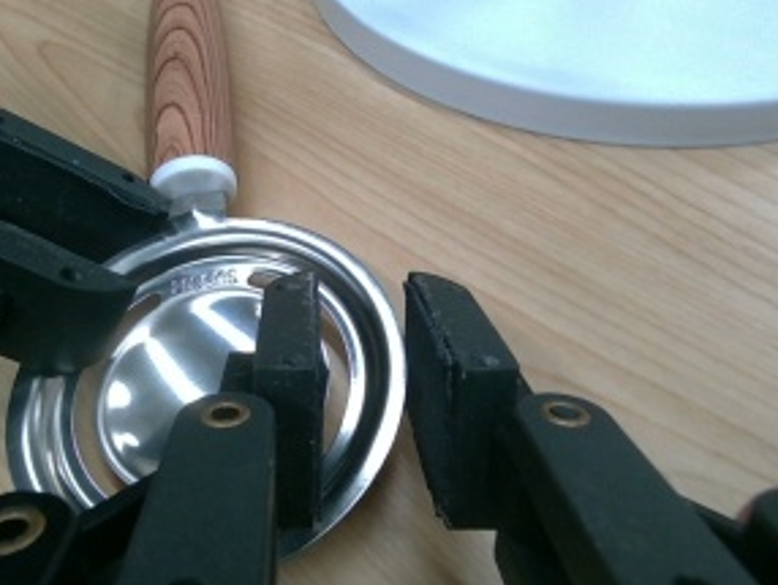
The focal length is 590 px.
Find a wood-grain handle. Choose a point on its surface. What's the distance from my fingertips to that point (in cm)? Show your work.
Where the fingertips would meet: at (374, 339), depth ≈ 11.2 cm
Wood-grain handle: at (191, 112), depth ≈ 13.9 cm
Forward = object depth − fingertip depth = 13.9 − 11.2 = 2.7 cm
Right of the fingertips ≈ -4.1 cm
Down from the fingertips ≈ -5.2 cm
Straight-line distance = √(forward² + right² + down²) = √(2.7² + (-4.1)² + (-5.2)²) = 7.2 cm
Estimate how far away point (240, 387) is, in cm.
7.9
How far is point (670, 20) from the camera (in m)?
0.151
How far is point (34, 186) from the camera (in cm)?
12.2
